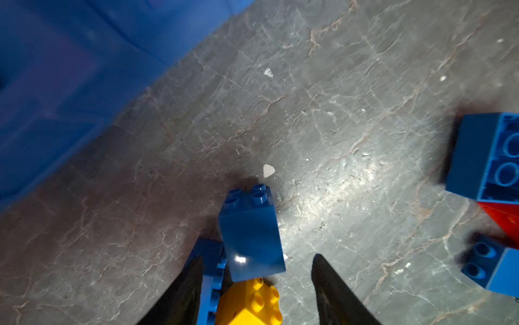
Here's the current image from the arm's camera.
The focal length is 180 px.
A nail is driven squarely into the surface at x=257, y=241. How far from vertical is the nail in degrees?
~1°
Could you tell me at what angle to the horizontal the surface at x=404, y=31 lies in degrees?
~0°
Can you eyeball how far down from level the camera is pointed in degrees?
~79°
